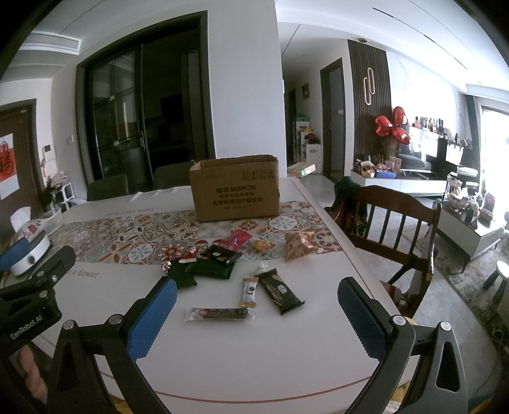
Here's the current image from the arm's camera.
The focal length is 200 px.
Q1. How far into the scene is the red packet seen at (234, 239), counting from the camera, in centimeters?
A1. 41.5cm

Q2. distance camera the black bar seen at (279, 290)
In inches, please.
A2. 11.6in

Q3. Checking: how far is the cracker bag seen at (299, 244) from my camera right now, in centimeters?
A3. 36.8cm

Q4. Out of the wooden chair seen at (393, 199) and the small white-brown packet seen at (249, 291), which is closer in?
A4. the small white-brown packet

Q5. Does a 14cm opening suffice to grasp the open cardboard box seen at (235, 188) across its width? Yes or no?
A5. no

